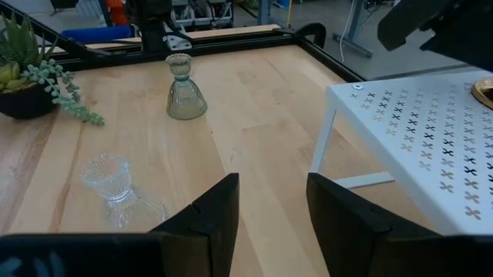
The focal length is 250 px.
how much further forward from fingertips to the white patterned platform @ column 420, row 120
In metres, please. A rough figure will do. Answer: That'd be 0.08 m.
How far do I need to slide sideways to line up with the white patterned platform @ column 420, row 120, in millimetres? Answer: Should be 116 mm to the right.
